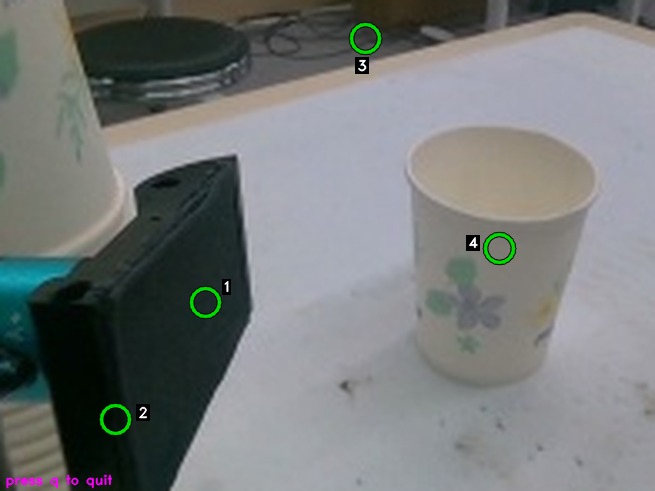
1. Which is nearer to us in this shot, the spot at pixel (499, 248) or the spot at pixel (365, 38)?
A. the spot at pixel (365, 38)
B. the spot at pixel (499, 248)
B.
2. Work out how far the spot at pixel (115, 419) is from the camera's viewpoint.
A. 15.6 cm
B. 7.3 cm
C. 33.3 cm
B.
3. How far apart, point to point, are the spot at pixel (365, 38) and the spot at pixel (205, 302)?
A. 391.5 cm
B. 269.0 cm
B.
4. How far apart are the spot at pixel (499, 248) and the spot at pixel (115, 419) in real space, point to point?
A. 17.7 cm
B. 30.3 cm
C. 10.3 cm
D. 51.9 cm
A.
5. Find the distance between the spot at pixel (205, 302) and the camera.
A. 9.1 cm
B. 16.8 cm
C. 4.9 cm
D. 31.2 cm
A.
